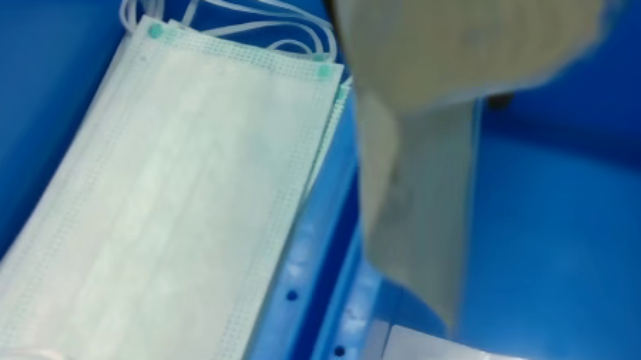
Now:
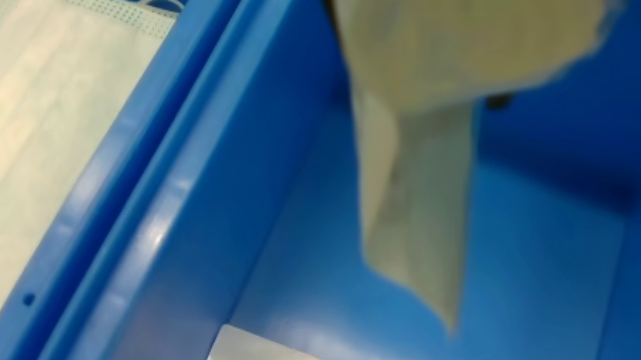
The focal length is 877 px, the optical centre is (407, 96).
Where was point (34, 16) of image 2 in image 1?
[182, 68]
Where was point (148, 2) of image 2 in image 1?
[277, 46]
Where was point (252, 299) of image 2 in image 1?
[411, 303]
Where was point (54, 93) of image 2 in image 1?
[212, 134]
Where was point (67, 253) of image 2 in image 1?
[318, 255]
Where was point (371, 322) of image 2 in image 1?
[519, 315]
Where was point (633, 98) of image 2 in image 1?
out of view
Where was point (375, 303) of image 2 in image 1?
[520, 298]
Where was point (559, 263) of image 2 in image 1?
out of view
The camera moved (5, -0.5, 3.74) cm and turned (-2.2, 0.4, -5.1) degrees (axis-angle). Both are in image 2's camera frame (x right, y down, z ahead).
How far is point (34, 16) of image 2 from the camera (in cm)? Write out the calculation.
Match in image 1: (182, 68)
Lens distortion: small
With the camera's turn undone = (182, 68) rotated by (2.2, -0.4, 5.1) degrees = (180, 14)
Shift in x = 180 - 34 = 146 px
Pixels from centre = 180 - 407 = -227 px
Depth = (focal length * move right - pixels from centre * move ahead) / shift = (877 * 5 - (-227) * 3.74) / 146 = (4385 - (-848.98)) / 146 = 5233.98 / 146 = 35.8 cm
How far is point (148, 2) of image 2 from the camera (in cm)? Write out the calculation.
Match in image 1: (277, 46)
Lens distortion: small
With the camera's turn undone = (277, 46) rotated by (2.2, -0.4, 5.1) degrees = (277, 0)
Shift in x = 277 - 148 = 129 px
Pixels from centre = 277 - 407 = -130 px
Depth = (focal length * move right - pixels from centre * move ahead) / shift = (877 * 5 - (-130) * 3.74) / 129 = (4385 - (-486.2)) / 129 = 4871.2 / 129 = 37.8 cm
